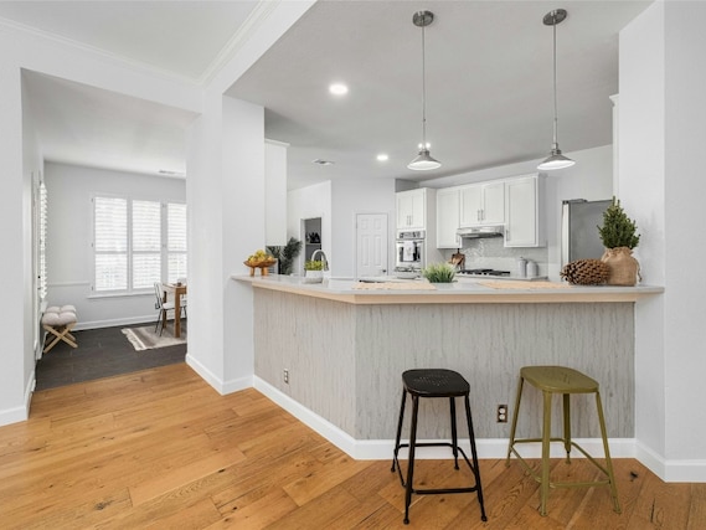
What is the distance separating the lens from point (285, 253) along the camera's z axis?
7.75 m

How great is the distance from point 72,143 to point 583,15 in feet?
18.6

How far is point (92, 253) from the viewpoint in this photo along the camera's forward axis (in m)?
6.23

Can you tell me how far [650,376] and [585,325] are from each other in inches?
17.3

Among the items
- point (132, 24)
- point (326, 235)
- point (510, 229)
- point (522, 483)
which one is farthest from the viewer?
point (326, 235)

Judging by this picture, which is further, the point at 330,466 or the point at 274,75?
the point at 274,75

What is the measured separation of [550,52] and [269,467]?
11.1ft

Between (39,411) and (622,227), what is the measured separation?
4420 mm

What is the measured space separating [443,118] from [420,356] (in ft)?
8.90

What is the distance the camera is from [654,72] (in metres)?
2.01

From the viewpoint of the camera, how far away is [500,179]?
211 inches

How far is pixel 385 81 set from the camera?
2995 millimetres

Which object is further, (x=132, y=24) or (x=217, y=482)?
(x=132, y=24)

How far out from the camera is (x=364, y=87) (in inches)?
122

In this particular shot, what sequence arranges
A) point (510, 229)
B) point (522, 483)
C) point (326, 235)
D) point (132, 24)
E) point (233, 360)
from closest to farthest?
point (522, 483)
point (132, 24)
point (233, 360)
point (510, 229)
point (326, 235)

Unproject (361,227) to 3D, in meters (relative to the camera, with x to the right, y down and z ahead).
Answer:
(0.18, -0.72, 7.02)

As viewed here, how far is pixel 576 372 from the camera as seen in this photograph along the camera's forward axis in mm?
1969

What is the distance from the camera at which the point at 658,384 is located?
2021 millimetres

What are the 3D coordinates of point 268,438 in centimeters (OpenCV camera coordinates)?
(-58, 121, 252)

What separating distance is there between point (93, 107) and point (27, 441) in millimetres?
2914

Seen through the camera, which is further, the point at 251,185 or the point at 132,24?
the point at 251,185

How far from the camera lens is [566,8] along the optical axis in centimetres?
210

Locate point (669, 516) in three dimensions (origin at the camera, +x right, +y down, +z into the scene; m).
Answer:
(1.52, 1.21, 1.69)
